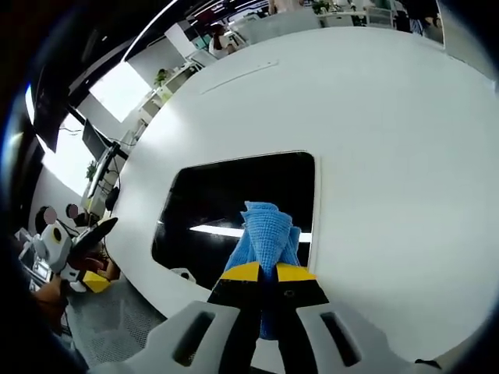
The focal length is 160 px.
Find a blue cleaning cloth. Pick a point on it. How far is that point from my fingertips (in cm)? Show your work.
Where the fingertips would meet: pixel (272, 255), depth ≈ 12.8 cm
Blue cleaning cloth: pixel (269, 241), depth ≈ 10.1 cm
Ahead = object depth − fingertip depth = 10.1 − 12.8 = -2.7 cm
Right of the fingertips ≈ -0.4 cm
Down from the fingertips ≈ -2.2 cm
Straight-line distance = √(ahead² + right² + down²) = √((-2.7)² + (-0.4)² + (-2.2)²) = 3.5 cm
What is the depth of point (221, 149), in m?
0.243
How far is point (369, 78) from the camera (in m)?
0.190
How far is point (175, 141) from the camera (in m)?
0.352
